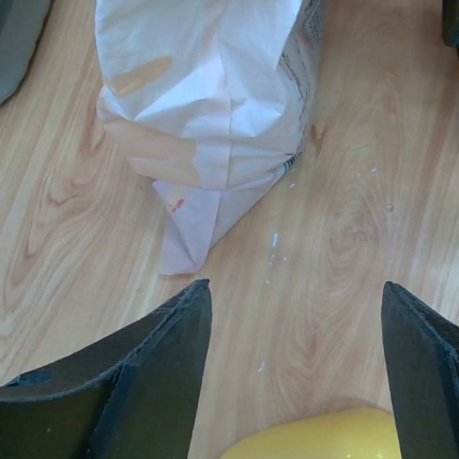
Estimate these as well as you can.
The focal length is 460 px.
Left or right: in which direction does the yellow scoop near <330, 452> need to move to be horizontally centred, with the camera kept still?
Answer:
Left.
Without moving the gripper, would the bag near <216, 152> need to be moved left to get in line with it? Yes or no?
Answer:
No.
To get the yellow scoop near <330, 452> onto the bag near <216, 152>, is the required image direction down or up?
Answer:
Up.
